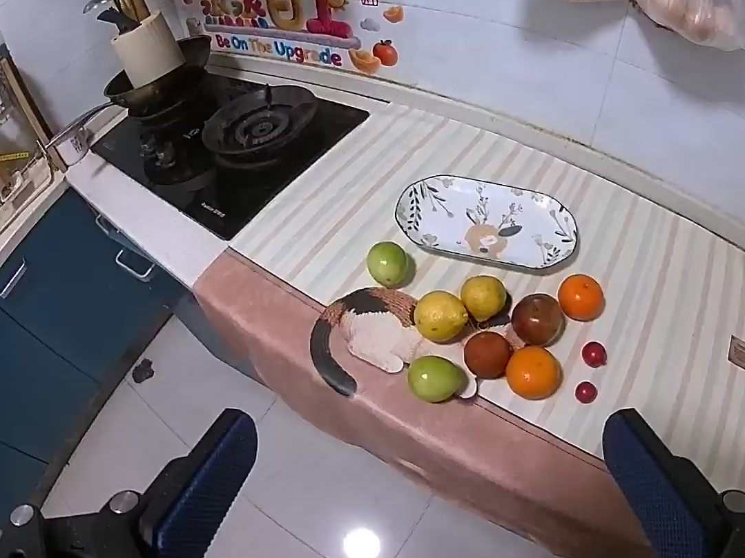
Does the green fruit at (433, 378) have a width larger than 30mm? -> Yes
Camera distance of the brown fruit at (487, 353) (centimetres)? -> Around 47.7cm
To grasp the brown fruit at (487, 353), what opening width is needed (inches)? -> Around 2.1in
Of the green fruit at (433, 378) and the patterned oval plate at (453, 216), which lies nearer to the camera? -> The green fruit
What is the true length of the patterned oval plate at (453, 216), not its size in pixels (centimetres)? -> Around 27.6cm
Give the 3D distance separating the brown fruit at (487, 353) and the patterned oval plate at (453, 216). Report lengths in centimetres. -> Around 25.1cm
